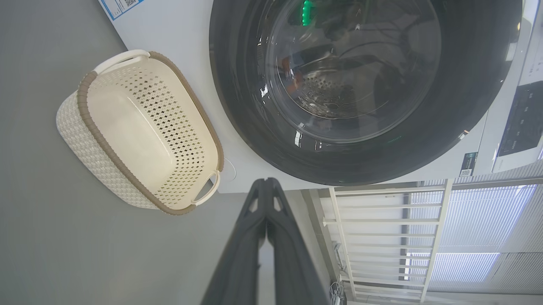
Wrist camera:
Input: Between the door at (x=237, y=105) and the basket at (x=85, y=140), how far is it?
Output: roughly 0.235 m
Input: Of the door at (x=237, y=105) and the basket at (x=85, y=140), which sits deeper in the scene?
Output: the door
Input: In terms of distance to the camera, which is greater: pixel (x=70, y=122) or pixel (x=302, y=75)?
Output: pixel (x=302, y=75)
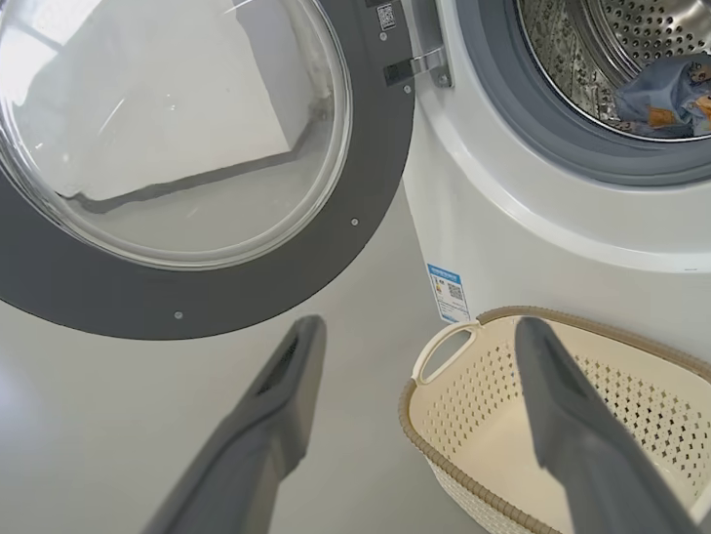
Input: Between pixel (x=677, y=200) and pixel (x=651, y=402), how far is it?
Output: roughly 0.205 m
